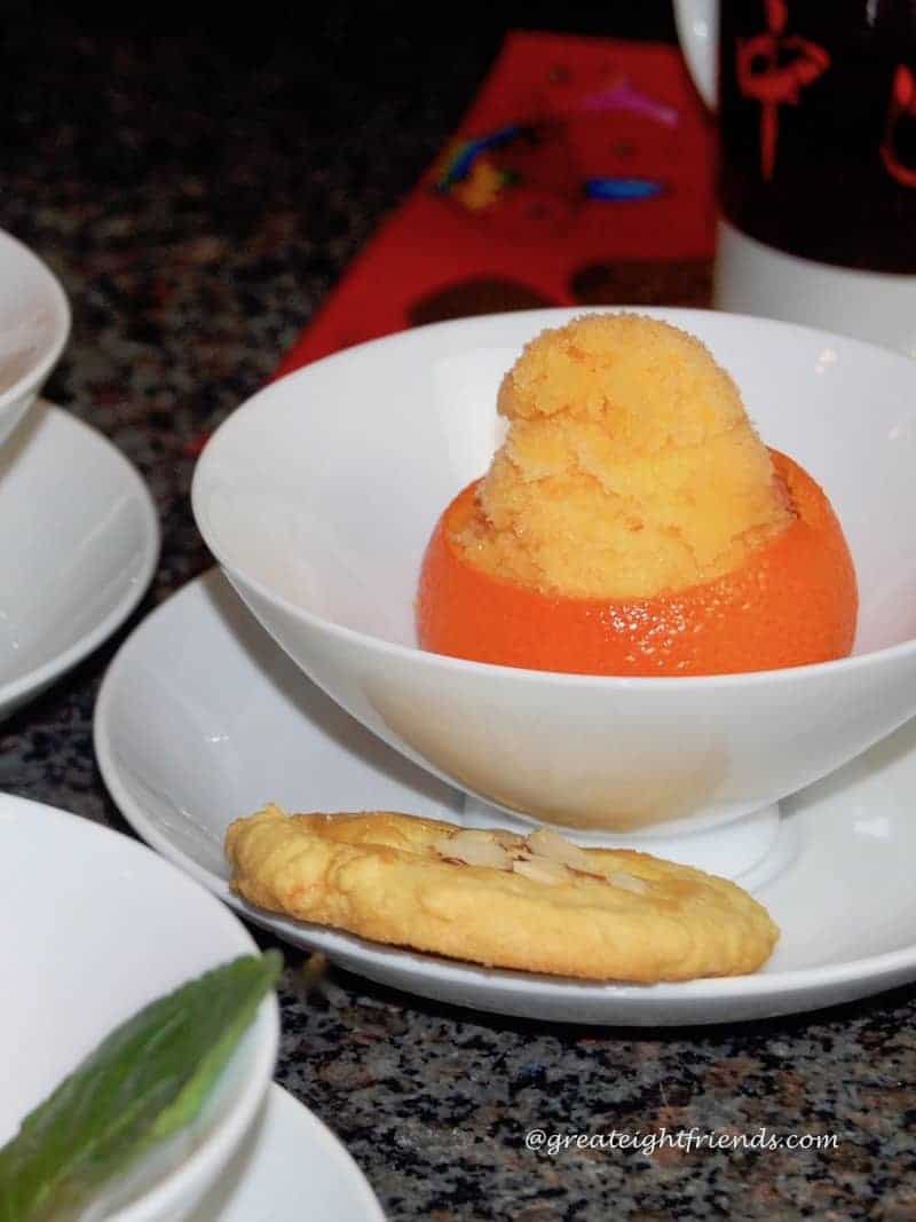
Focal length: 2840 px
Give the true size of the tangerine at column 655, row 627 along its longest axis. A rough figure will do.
Approximately 71 millimeters
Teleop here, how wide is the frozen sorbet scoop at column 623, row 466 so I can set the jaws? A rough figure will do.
Approximately 46 millimeters
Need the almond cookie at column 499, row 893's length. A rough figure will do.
Approximately 80 millimeters
